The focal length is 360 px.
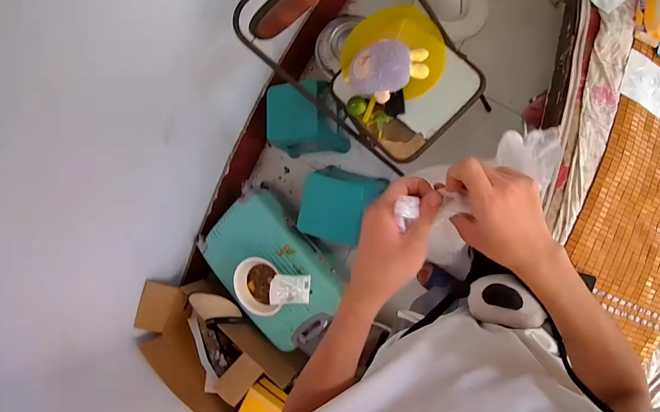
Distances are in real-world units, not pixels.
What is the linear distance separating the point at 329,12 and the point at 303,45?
0.764 ft

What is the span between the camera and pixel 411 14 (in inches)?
36.87

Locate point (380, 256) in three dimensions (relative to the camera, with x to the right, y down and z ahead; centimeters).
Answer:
(4.5, 4.6, 31.9)

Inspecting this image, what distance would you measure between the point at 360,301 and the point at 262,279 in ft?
3.509

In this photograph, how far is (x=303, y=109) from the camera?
1.259m

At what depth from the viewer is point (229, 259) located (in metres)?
1.366

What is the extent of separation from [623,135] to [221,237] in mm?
1475

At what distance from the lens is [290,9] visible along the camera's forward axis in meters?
0.752

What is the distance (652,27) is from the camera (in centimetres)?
62.2

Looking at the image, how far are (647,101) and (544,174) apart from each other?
0.728 metres

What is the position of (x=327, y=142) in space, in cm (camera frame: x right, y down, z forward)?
(-1.3, -24.8, 136.9)

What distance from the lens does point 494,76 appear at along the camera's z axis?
123.2 cm

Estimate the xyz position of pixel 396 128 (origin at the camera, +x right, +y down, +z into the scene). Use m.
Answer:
(0.187, -0.219, 0.979)

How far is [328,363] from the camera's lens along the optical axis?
0.347m

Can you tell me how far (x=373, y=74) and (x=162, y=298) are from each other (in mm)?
1261

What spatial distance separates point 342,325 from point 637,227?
0.950 m

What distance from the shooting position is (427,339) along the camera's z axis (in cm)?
43.1

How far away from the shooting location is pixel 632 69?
2.341ft
